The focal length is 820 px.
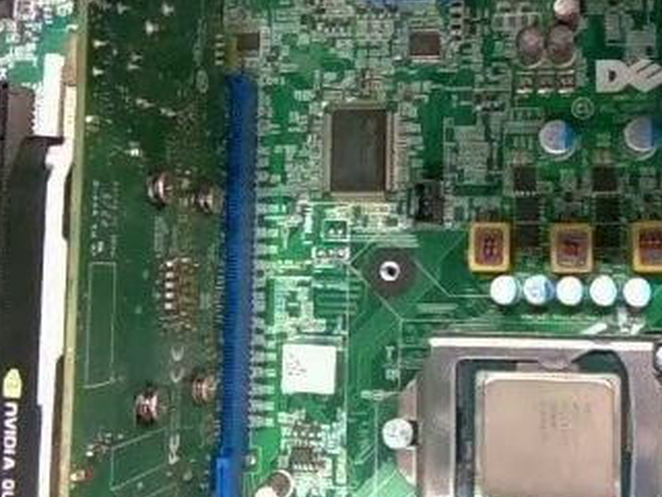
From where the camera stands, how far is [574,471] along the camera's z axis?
0.181 m

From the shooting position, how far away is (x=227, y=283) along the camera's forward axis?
7.52 inches

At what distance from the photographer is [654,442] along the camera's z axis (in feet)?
0.587

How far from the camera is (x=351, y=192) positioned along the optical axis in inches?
7.72

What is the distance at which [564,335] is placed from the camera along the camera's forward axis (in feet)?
0.603

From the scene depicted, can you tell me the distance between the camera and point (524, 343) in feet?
0.608

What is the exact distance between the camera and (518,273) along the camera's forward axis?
187 millimetres

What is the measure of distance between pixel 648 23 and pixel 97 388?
143mm

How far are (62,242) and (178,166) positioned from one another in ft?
0.121

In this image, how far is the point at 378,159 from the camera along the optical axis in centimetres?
19.5

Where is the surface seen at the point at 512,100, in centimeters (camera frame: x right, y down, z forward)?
(4.3, -3.5, 19.0)

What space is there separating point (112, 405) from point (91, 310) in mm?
18

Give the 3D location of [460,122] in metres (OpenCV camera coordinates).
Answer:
(0.031, -0.030, 0.192)

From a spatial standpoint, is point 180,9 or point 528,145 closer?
point 180,9

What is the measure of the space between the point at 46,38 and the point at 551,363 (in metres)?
0.150

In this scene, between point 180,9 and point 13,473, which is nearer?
point 13,473
